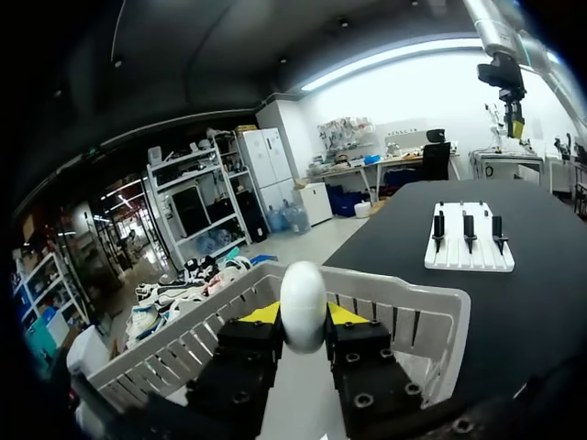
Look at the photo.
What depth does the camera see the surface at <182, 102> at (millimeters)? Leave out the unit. 2320
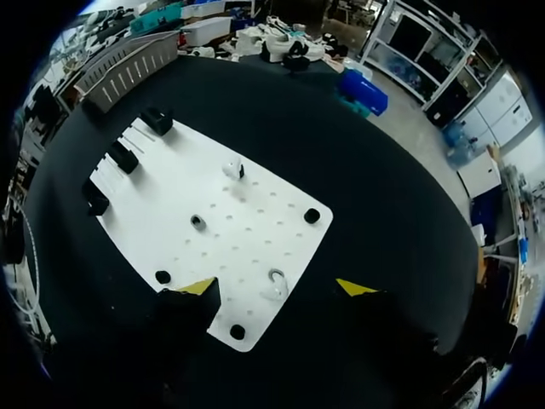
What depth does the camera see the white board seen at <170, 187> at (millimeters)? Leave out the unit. 157
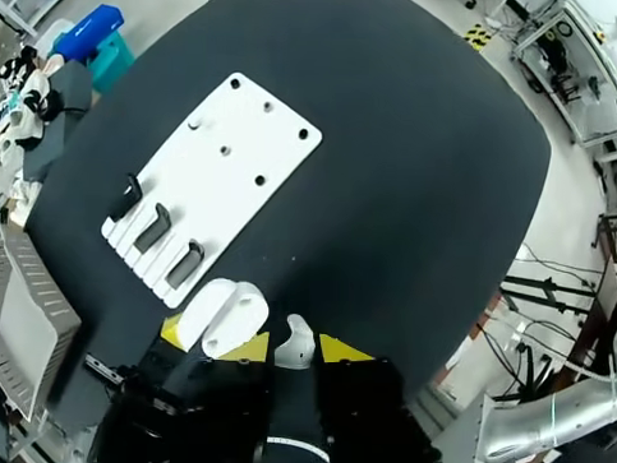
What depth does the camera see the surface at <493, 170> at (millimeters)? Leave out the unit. 363
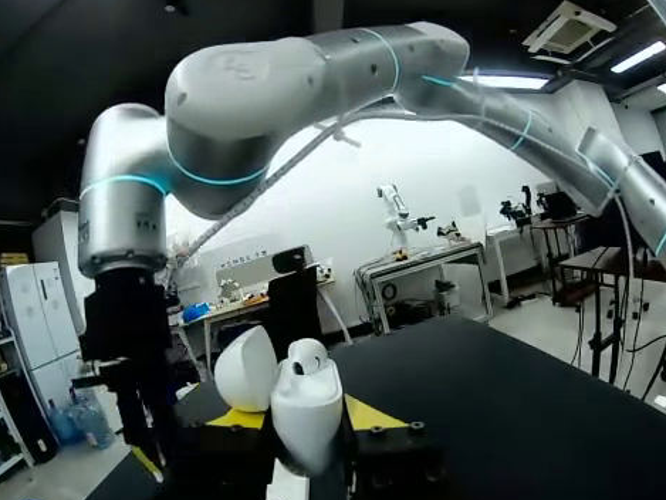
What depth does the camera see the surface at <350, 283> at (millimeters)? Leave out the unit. 3063
